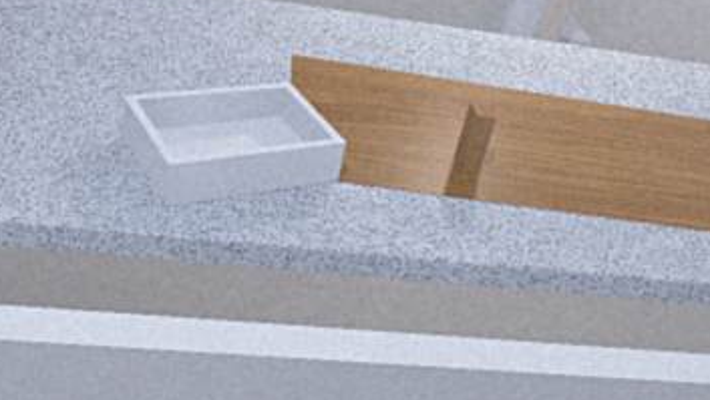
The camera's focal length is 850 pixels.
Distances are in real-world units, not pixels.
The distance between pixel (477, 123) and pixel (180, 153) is 313 mm.
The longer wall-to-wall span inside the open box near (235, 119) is 166 mm.
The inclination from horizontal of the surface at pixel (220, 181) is 90 degrees.
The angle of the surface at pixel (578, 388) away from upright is 0 degrees.
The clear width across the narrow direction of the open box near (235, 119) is 111 mm.
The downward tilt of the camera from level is 33 degrees.
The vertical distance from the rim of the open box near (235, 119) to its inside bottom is 37 mm.
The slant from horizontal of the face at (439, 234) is 0 degrees.
